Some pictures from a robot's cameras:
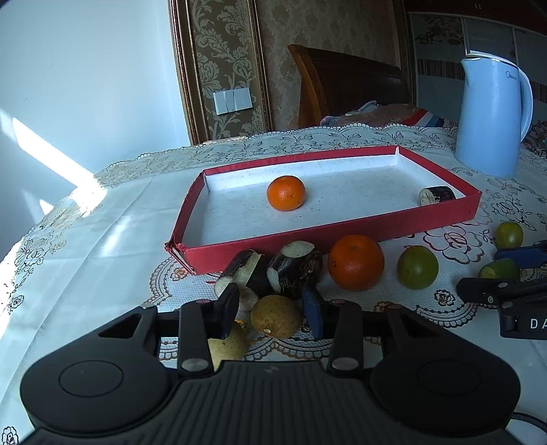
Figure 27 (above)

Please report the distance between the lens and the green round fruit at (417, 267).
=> 15.9 cm.
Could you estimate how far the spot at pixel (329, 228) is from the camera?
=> 19.6 cm.
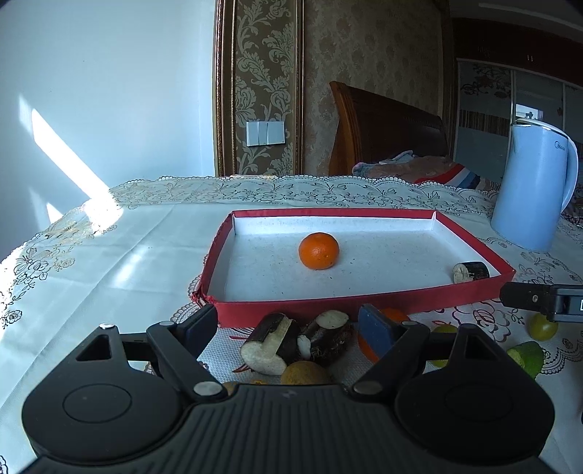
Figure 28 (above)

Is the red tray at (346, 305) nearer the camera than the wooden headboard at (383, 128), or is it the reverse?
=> The red tray.
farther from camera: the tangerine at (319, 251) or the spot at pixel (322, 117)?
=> The spot at pixel (322, 117).
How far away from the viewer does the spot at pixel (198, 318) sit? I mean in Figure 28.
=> 11.5 cm.
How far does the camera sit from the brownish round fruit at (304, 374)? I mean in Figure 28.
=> 14.9 cm.
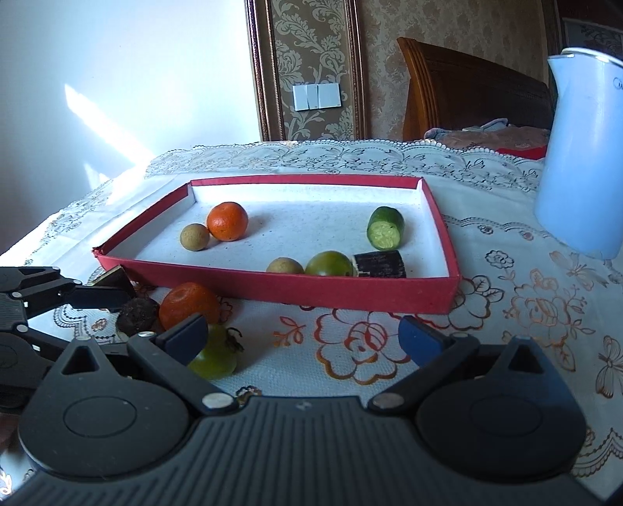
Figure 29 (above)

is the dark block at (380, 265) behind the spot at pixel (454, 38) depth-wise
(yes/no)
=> No.
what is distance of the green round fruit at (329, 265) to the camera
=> 20.0 cm.
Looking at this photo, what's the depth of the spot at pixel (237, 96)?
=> 83.3 cm.
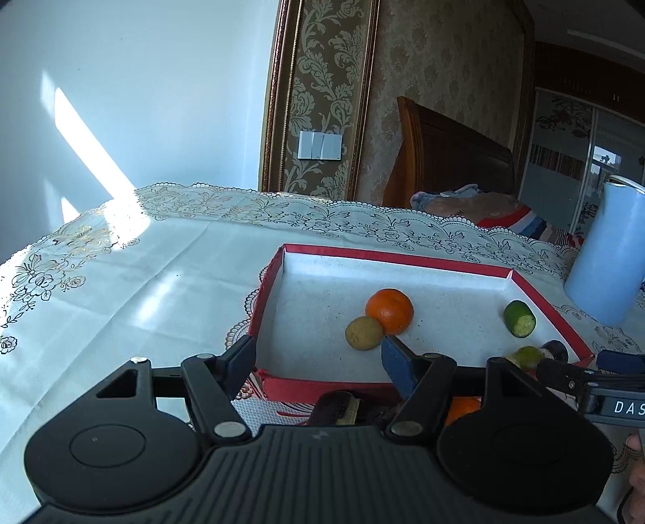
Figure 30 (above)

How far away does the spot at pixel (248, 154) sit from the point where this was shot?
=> 82.8 cm.
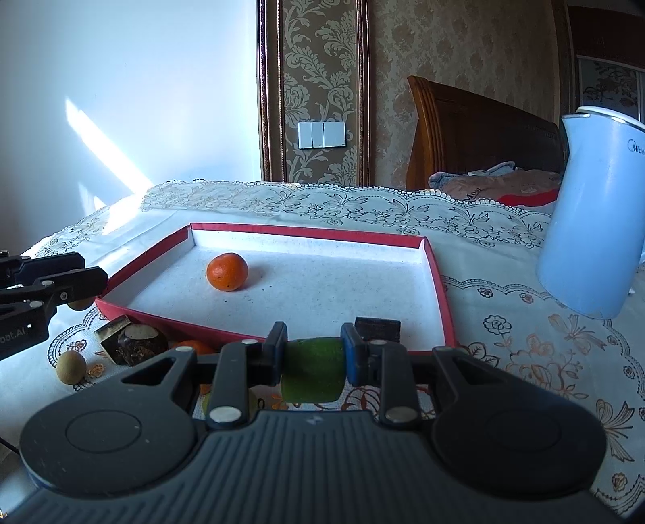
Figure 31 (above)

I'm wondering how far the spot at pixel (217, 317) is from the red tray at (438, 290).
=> 20.6 cm.
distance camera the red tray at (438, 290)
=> 25.4 cm.
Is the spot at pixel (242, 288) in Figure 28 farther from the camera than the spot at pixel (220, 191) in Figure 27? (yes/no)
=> No.
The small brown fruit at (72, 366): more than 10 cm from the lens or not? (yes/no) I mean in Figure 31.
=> Yes.
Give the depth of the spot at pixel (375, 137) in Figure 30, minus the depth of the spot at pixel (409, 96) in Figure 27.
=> -105.1 cm.
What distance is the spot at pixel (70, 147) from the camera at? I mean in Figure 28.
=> 57.9 cm.
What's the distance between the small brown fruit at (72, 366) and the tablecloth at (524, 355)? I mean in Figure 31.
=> 38.5 cm.
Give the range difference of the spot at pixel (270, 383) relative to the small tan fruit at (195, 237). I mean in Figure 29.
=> -11.1 cm.
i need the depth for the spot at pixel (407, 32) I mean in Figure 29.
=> 95.1 cm.
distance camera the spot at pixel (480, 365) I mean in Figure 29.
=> 7.4 cm.
